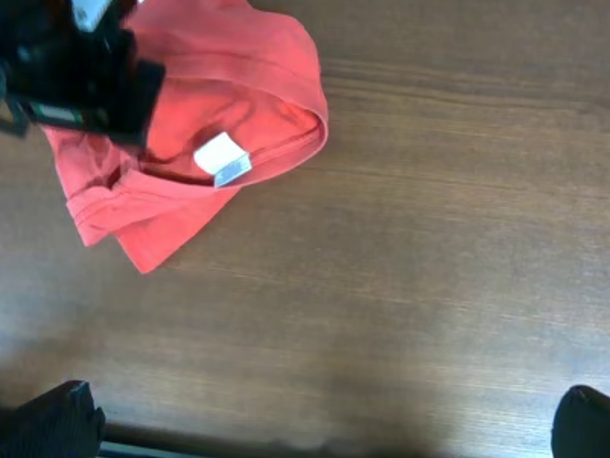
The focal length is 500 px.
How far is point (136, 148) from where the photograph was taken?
0.320 meters

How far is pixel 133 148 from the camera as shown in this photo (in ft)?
1.051

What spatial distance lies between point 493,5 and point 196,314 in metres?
0.387

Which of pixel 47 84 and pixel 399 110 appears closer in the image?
pixel 47 84

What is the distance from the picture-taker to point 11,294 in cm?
47.6

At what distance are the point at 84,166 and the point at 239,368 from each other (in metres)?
0.219

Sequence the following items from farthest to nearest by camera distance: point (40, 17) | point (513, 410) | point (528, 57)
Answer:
point (528, 57), point (513, 410), point (40, 17)

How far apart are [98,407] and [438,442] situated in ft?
0.982

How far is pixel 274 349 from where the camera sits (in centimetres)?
43.2

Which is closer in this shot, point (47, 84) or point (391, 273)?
point (47, 84)

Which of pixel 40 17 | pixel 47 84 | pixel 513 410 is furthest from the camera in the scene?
pixel 513 410

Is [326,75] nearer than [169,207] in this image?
No

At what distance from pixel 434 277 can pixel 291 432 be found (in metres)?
0.180

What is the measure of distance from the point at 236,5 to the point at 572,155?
31.4 centimetres

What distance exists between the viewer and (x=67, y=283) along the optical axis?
0.468m

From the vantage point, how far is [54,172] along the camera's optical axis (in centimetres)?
48.4

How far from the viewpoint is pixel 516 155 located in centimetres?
42.0

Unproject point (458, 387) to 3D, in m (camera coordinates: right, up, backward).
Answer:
(0.128, -0.132, -0.406)

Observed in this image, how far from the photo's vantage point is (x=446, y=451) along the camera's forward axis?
401 mm

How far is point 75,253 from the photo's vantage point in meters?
0.471

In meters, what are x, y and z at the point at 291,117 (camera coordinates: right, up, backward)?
(-0.011, 0.090, -0.402)

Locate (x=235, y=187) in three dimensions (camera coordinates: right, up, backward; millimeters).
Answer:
(-58, 34, -413)

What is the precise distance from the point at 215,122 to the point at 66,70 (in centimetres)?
14.0
